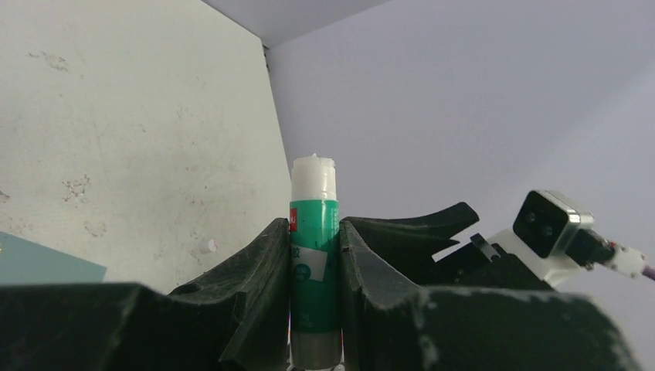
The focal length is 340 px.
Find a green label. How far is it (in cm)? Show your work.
Location: (314, 212)
Opposite edges: (313, 200), (315, 332)
Size in pixels = sqrt((315 - 313)**2 + (332 - 200)**2) = 132 px
Actual size ~ 4.7 cm
Depth = focal length * actual size / size in pixels = 340 * 4.7 / 132 = 12.1 cm
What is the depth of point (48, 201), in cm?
33.3
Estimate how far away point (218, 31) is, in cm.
67.5
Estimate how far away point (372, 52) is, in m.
0.820
